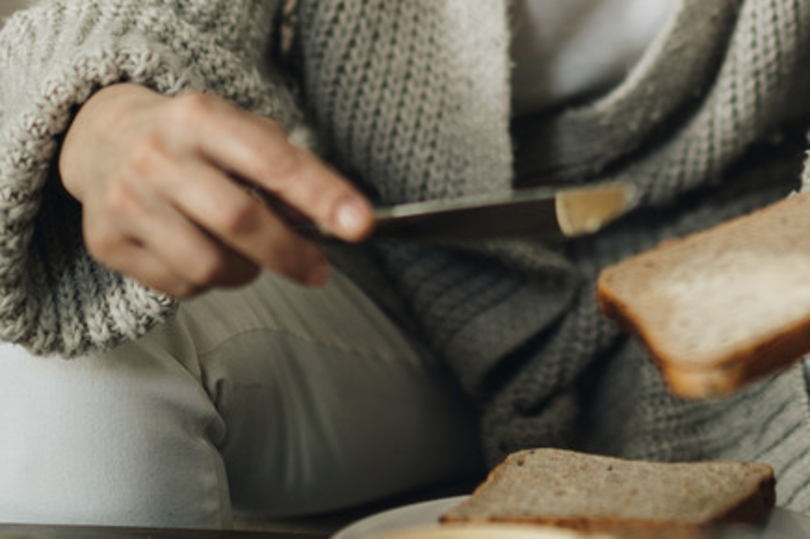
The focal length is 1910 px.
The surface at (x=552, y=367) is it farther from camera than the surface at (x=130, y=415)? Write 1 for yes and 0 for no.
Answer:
1
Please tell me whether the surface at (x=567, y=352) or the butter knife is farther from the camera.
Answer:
The surface at (x=567, y=352)
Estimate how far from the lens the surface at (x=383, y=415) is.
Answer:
~0.921 metres
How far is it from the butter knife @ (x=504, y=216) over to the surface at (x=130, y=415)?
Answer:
~0.188 metres
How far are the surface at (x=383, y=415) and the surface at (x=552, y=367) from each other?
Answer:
~0.100 metres
